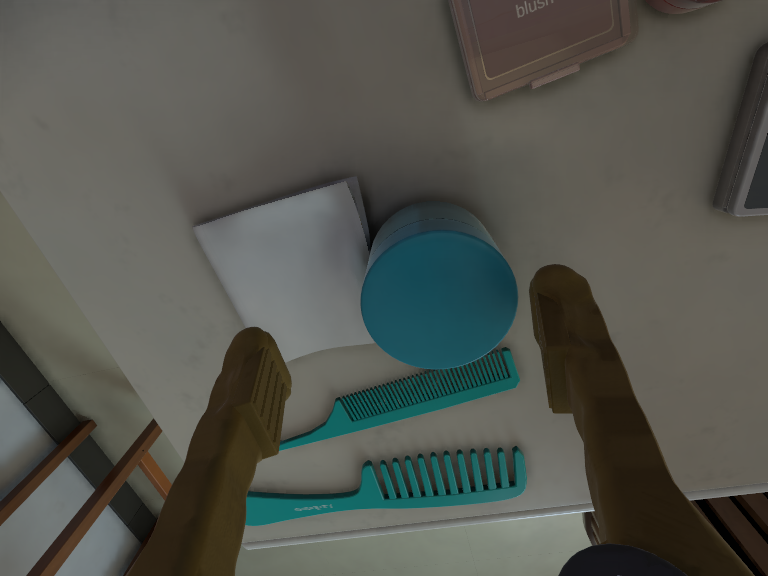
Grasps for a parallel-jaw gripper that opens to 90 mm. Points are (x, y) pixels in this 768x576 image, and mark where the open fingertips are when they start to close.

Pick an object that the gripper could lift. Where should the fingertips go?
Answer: [[344, 288], [526, 258]]

